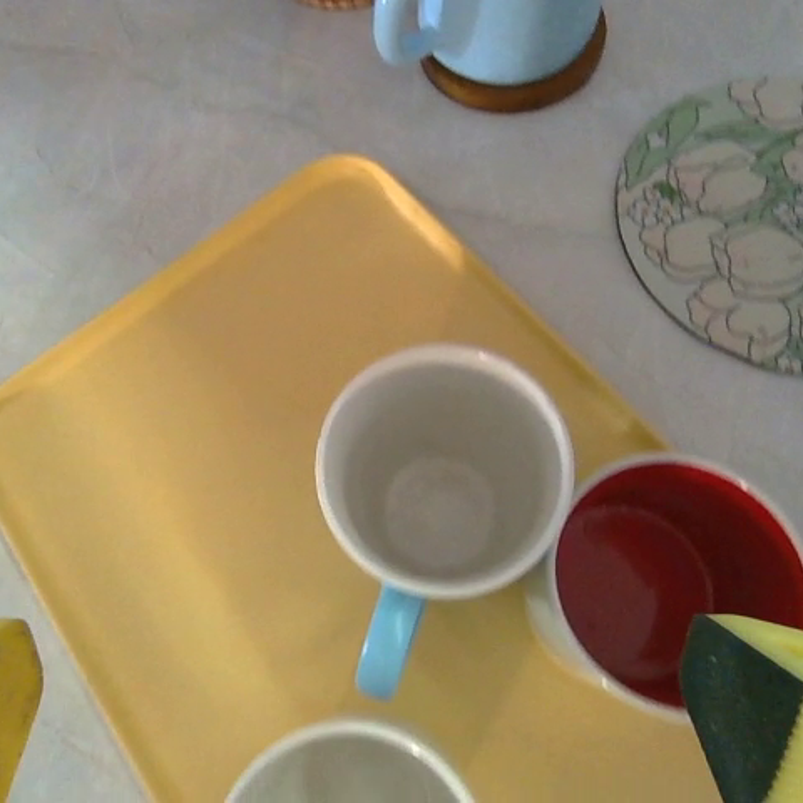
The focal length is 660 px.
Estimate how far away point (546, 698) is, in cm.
27.8
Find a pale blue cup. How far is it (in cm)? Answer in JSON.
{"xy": [501, 42], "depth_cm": 34.7}
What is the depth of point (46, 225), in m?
0.391
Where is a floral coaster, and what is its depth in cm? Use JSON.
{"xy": [753, 201], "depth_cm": 34.4}
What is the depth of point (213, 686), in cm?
29.3
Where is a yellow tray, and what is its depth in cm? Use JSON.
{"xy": [144, 459], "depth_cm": 33.3}
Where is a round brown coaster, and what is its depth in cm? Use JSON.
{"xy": [556, 87], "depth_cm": 37.4}
